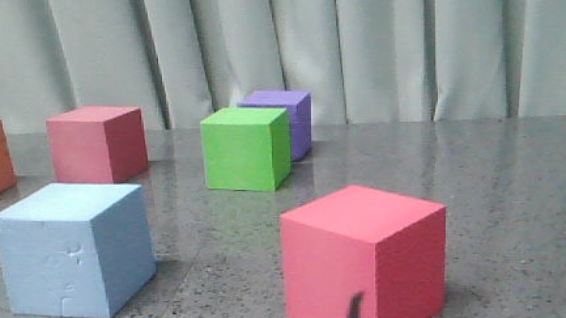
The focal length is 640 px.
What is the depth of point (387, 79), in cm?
74.4
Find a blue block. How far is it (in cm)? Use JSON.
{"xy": [75, 249], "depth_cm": 34.5}
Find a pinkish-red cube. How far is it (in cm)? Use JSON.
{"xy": [364, 263], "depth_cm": 29.1}
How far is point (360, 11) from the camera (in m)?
0.707
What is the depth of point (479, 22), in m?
0.701
